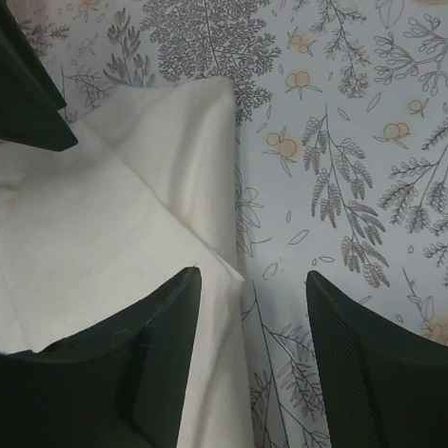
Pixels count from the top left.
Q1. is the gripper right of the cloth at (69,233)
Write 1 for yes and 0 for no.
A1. 1

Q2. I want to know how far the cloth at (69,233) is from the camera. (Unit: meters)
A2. 0.227

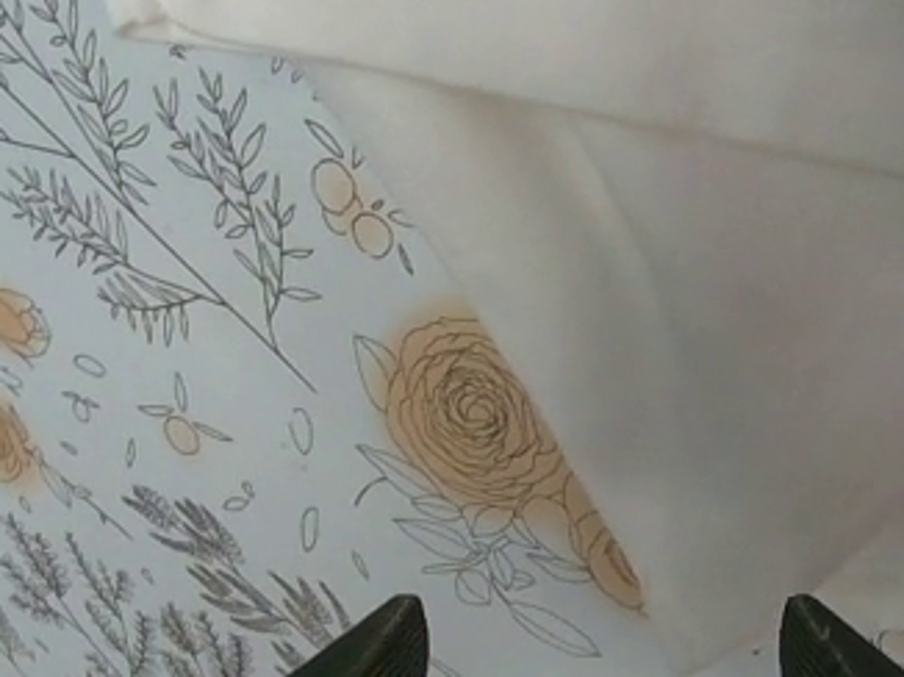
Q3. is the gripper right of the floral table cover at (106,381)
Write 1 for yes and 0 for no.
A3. 1

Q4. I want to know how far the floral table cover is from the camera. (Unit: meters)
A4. 0.238

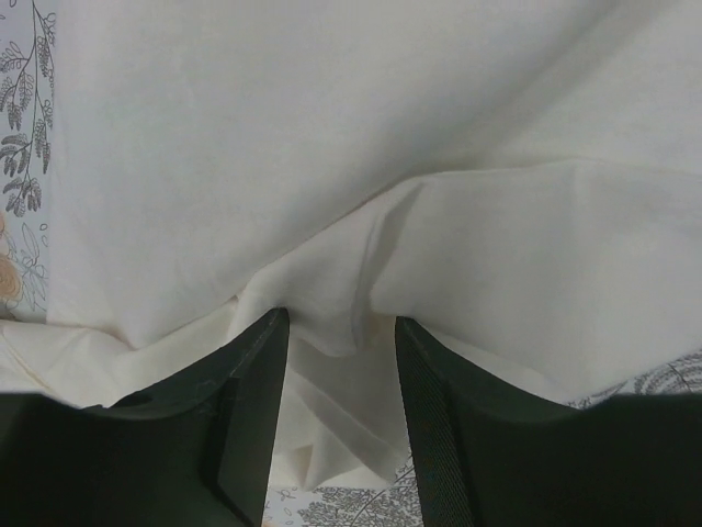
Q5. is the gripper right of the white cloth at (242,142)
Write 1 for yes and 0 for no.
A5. 1

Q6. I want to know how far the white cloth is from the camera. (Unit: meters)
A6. 0.122

